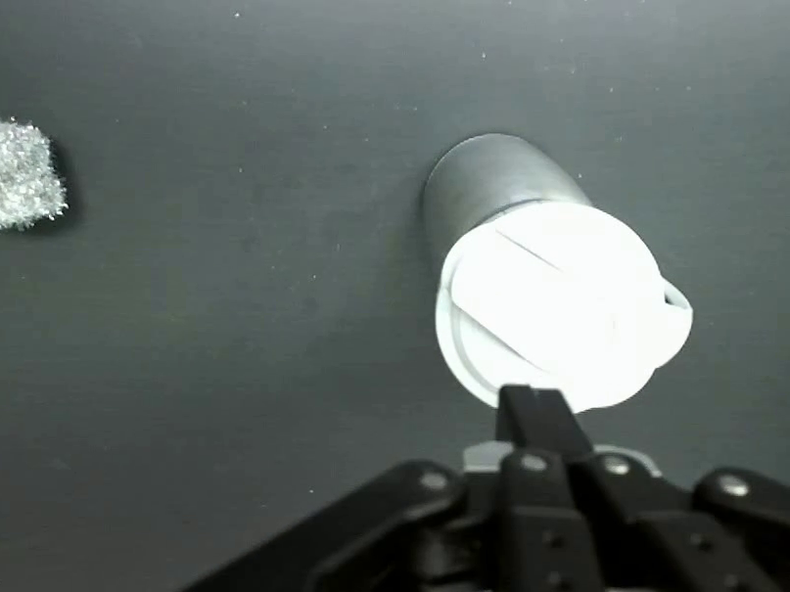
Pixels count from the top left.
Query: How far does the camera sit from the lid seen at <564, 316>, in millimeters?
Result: 268 mm
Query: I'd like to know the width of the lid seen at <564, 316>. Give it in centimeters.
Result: 9 cm
